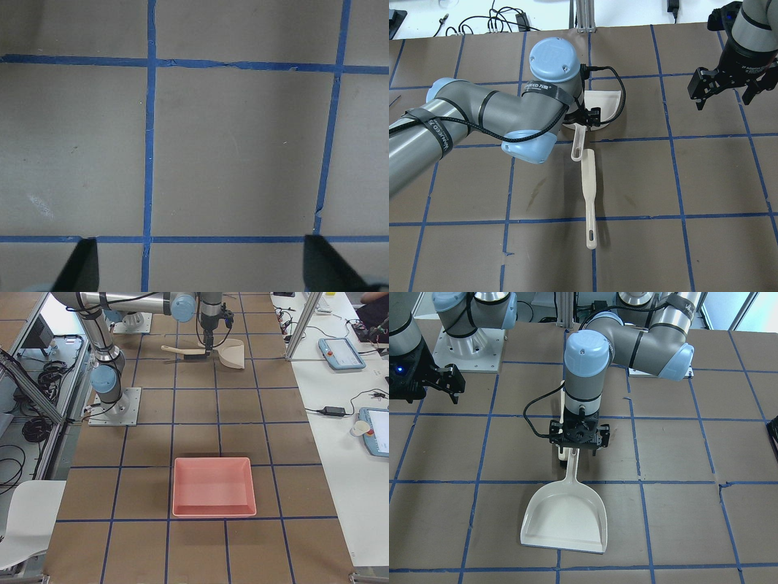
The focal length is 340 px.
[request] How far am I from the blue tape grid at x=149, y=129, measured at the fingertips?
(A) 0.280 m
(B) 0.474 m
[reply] (A)
